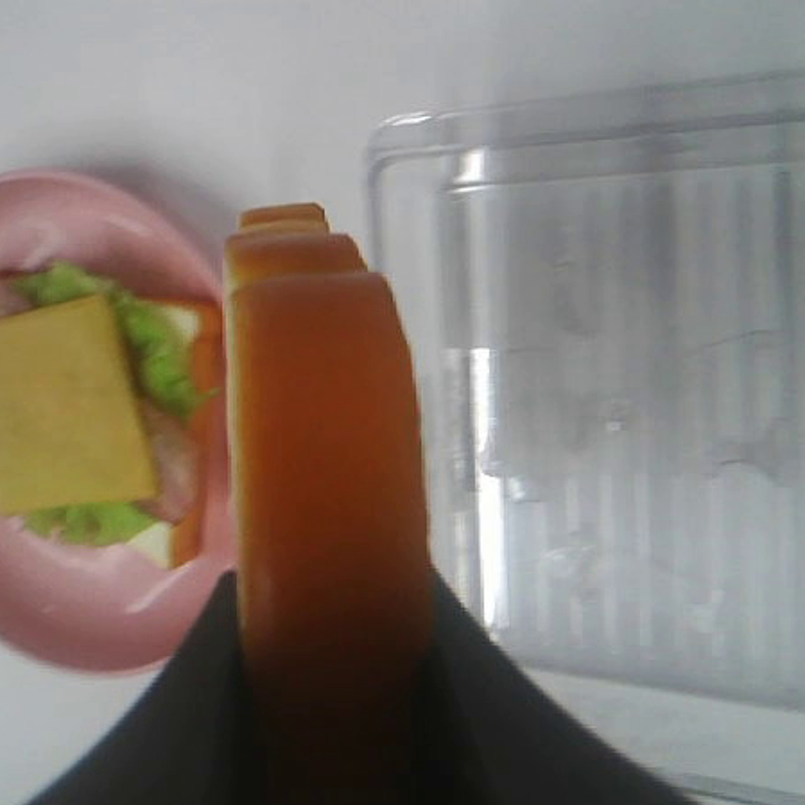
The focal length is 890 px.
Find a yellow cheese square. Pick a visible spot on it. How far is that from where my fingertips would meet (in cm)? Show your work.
Where the fingertips would meet: at (311, 630), depth ≈ 12.0 cm
Yellow cheese square: at (45, 375), depth ≈ 35.2 cm
Ahead = object depth − fingertip depth = 35.2 − 12.0 = 23.2 cm
Right of the fingertips ≈ -10.4 cm
Down from the fingertips ≈ -4.0 cm
Total distance = √(ahead² + right² + down²) = √(23.2² + (-10.4)² + (-4.0)²) = 25.7 cm
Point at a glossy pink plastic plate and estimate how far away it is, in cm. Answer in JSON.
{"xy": [85, 608], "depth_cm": 39.4}
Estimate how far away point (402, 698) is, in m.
0.089
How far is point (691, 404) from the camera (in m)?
0.290
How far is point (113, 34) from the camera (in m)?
0.360
